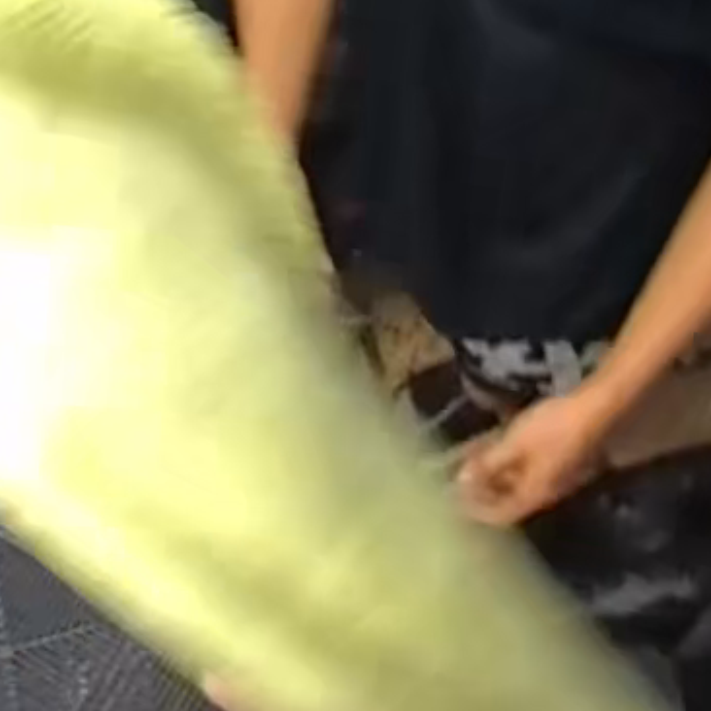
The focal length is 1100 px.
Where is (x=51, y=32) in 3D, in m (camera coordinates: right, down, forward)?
(-0.078, -0.083, 0.288)

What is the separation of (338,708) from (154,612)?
0.230 feet

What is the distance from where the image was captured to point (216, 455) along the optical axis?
302 millimetres

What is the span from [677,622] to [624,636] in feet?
0.271

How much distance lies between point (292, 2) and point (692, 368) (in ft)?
3.315

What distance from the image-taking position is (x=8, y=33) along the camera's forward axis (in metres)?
0.275

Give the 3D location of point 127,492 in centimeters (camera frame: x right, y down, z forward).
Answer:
(-6.0, 3.6, 29.0)

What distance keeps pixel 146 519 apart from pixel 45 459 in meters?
0.033

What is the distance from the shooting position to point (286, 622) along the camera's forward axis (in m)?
0.318

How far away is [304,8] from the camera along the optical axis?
91.8 centimetres

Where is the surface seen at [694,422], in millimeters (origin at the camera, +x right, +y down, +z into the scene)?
(529, 105, 1710)

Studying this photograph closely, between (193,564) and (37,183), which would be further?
(193,564)

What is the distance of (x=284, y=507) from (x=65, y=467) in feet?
0.214

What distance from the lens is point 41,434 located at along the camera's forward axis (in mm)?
275

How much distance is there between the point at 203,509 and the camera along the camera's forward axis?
300 mm

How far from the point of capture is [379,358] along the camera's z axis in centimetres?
175.7

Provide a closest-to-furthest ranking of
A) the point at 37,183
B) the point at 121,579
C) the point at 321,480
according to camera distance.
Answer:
the point at 37,183, the point at 121,579, the point at 321,480

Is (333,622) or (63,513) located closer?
(63,513)

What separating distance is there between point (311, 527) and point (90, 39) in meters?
0.148

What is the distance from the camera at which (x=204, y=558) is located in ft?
0.997

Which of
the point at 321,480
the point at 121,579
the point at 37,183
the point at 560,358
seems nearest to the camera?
the point at 37,183

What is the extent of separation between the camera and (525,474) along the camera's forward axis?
810 mm

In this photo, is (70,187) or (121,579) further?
(121,579)
